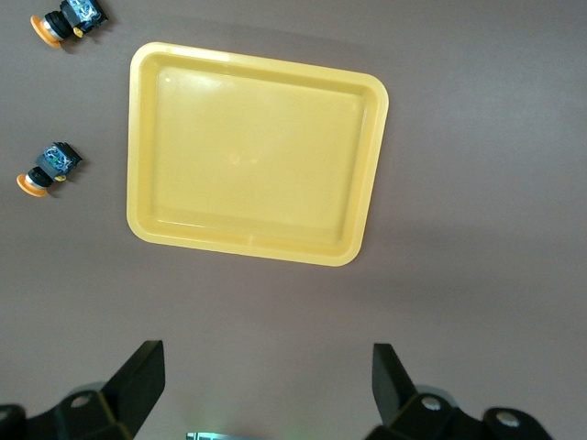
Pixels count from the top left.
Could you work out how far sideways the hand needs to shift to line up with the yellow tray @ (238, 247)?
Left: 68 mm
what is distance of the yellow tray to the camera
511 mm
